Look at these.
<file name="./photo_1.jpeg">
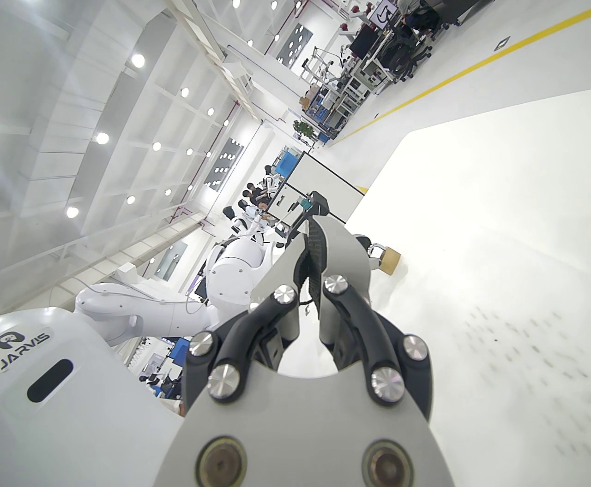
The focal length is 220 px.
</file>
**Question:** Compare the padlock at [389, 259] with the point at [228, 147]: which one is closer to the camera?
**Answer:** padlock at [389, 259]

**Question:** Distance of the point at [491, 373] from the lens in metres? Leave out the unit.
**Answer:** 0.2

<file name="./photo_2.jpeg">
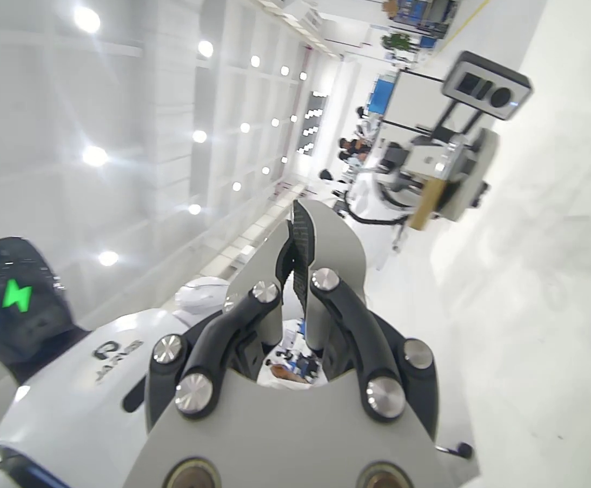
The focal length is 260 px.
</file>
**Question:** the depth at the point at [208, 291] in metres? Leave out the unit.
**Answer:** 0.6

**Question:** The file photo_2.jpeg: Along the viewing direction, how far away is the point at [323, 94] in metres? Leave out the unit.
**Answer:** 6.4

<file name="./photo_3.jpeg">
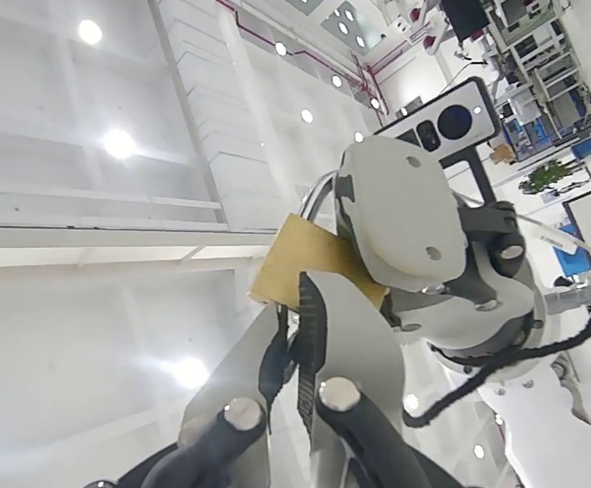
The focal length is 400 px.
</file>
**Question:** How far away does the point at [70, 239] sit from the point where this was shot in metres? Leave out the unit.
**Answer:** 3.4

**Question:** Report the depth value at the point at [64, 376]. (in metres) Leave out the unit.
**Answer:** 3.4

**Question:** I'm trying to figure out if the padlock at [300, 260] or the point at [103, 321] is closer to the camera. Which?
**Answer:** padlock at [300, 260]

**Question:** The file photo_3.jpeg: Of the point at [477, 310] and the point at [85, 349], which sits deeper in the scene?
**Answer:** point at [85, 349]

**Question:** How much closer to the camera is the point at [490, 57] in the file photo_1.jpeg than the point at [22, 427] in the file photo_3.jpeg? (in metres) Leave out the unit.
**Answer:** 1.3

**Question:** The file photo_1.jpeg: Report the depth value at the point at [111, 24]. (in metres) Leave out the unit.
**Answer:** 2.4

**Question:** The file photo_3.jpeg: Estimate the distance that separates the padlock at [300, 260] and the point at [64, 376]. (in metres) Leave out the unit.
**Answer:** 4.1

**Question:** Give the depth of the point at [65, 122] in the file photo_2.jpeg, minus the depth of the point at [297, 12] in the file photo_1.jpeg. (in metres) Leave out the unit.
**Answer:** -3.0

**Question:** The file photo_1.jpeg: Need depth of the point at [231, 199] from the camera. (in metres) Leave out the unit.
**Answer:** 6.1

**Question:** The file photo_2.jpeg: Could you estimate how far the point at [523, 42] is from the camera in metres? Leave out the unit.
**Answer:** 1.9

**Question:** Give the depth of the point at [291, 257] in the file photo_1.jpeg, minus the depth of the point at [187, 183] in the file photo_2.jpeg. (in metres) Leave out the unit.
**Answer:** -4.3

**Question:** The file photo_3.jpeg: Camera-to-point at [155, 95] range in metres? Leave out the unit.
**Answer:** 5.1

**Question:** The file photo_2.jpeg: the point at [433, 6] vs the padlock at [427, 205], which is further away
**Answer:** point at [433, 6]

